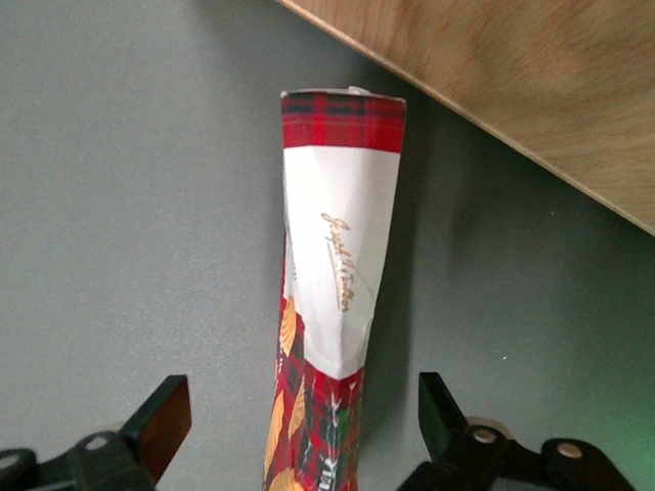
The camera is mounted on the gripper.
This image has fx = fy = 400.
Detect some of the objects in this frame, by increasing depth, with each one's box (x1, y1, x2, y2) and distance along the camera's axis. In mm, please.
- red plaid shortbread package: [263, 88, 405, 491], 124 mm
- wooden board: [278, 0, 655, 234], 137 mm

